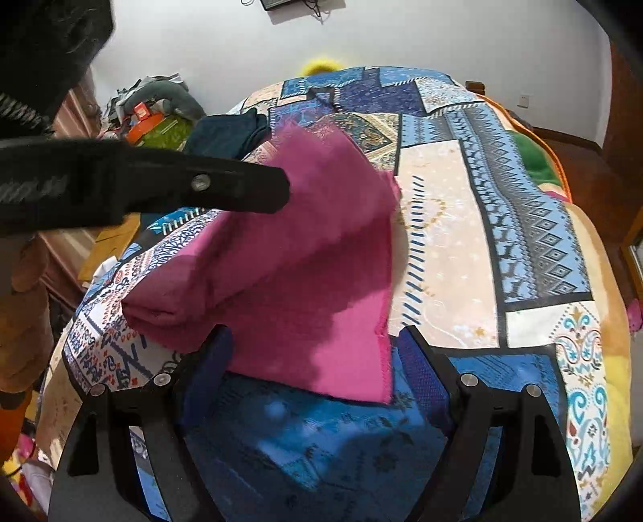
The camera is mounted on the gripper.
Comparing how far the spot at (404, 209) and the spot at (271, 355) are from the camera, the nearer is the spot at (271, 355).
The actual distance between the spot at (434, 209) and the spot at (177, 303) is close to 0.23 metres.
The distance from the camera to the spot at (334, 477) is 0.08 metres.
The spot at (177, 303) has a depth from the camera of 0.12 metres.
In this image, the depth of the spot at (500, 228) is roughly 0.16 metres.
In the real scene, the spot at (404, 209) and the spot at (440, 368) are separated by 0.21 metres, point to point.
The estimated depth of the spot at (434, 209) from the camera is 0.22 metres.
A straight line from the spot at (271, 355) to the spot at (334, 477) would be 0.07 metres long.
